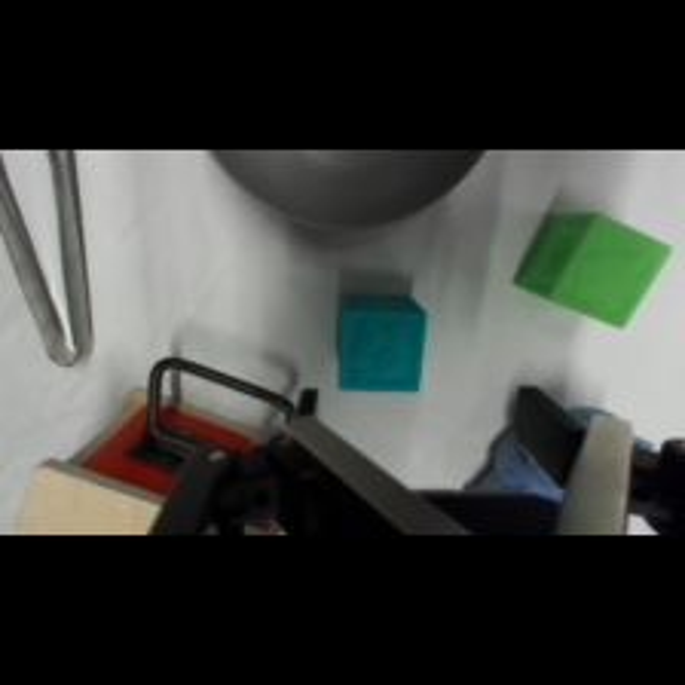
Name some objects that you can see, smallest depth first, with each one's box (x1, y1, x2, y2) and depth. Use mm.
1. green cube: [514, 214, 673, 327], 231 mm
2. gray bowl: [214, 150, 486, 229], 239 mm
3. teal cube: [339, 297, 428, 394], 240 mm
4. metal tongs: [0, 150, 92, 367], 282 mm
5. blue cloth: [465, 410, 654, 502], 294 mm

